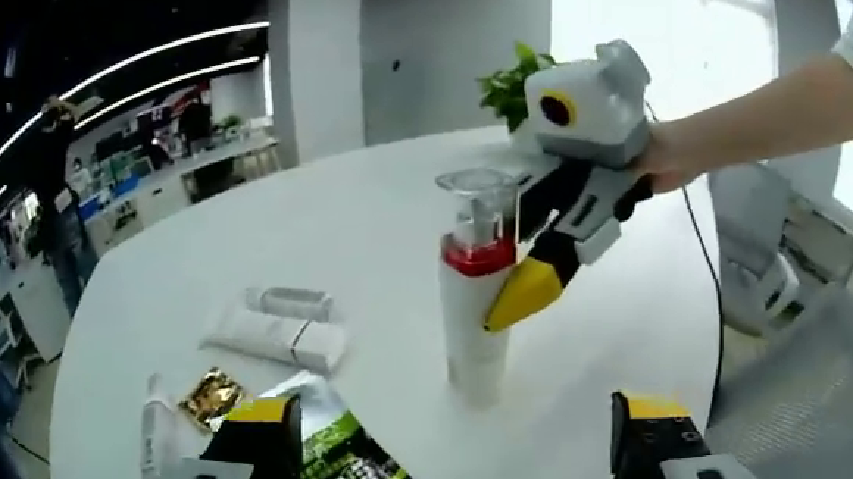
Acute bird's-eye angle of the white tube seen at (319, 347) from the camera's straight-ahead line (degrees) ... 78
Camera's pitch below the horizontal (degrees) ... 27
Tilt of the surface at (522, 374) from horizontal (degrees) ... 0
